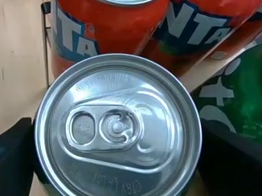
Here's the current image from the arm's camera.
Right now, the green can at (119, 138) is 21 millimetres from the gripper tips.
